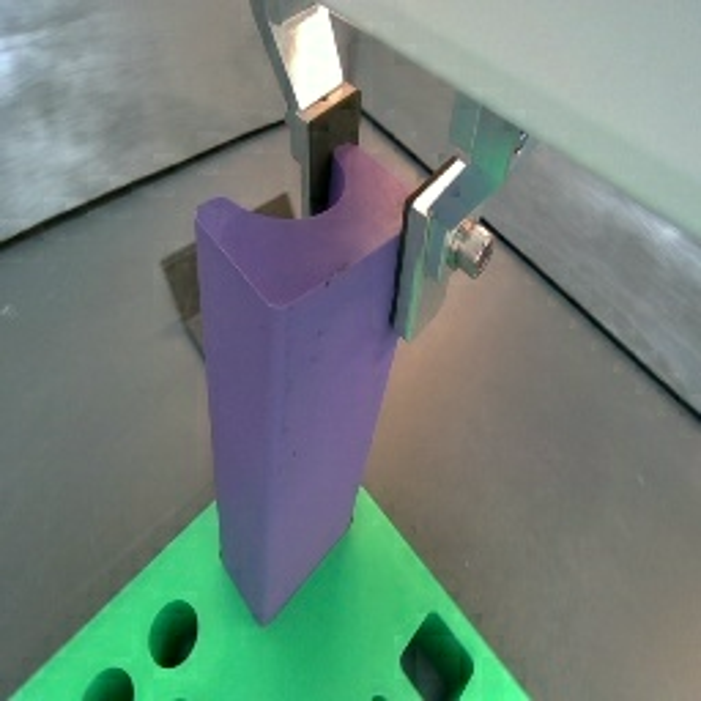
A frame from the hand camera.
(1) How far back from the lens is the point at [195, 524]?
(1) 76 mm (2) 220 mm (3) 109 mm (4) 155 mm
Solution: 2
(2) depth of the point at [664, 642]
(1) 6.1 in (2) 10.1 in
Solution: 2
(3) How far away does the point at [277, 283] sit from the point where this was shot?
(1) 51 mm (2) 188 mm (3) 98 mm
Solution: 3
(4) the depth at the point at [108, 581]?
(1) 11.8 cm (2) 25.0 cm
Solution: 2
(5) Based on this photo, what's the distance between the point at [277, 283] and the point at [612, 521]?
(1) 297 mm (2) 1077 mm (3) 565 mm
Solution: 1
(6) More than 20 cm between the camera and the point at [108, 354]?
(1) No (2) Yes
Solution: 2
